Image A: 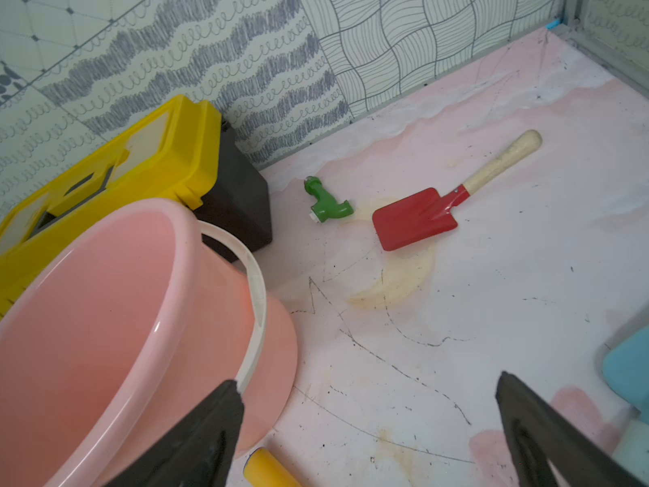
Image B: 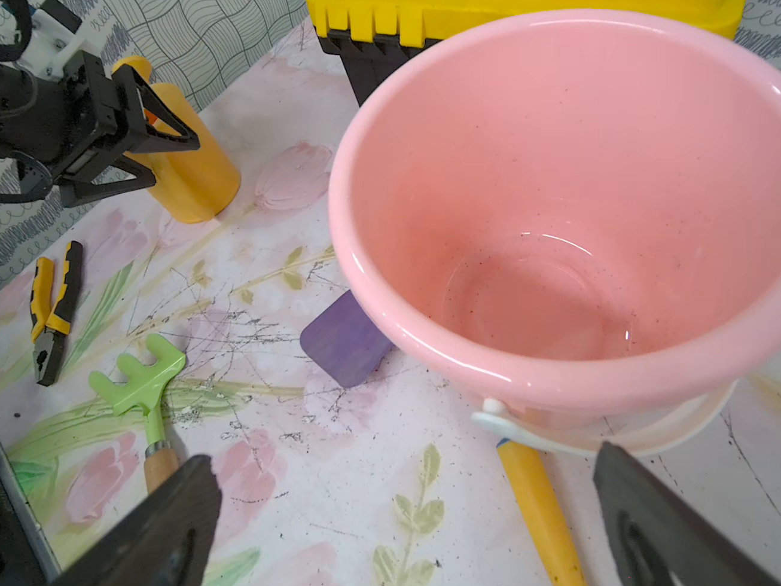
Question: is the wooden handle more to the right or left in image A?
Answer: Right.

